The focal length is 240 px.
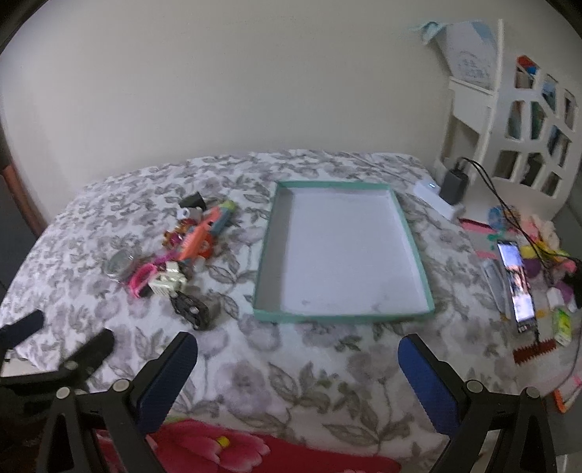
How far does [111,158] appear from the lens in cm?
71.4

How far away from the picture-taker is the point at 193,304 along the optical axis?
287 millimetres

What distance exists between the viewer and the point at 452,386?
2.29 inches

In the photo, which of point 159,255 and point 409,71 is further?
point 409,71

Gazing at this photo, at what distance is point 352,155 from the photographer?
0.633 meters

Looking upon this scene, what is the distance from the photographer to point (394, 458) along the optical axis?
15.2 cm

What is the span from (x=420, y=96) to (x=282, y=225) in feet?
1.806

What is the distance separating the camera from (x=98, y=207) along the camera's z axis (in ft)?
1.905

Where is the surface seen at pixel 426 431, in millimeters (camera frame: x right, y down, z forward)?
(151, 209, 168)

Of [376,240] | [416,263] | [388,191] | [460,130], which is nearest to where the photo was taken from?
[416,263]

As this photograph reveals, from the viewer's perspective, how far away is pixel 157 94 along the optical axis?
577mm

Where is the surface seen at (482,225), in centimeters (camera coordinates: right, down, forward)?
(43.3, -4.0, 42.5)

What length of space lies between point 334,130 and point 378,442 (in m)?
0.700

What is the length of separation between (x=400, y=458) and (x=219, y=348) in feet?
0.833

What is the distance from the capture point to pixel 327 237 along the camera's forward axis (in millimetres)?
398

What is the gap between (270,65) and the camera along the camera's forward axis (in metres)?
0.534

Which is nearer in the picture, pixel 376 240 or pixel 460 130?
pixel 376 240

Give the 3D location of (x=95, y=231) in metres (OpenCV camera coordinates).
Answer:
(-0.519, -0.032, 0.489)

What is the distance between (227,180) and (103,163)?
641 millimetres

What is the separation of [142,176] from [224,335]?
654 mm

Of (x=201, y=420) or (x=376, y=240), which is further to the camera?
(x=376, y=240)

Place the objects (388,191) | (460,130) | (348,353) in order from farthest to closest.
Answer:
1. (460,130)
2. (388,191)
3. (348,353)

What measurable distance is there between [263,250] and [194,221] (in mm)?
153
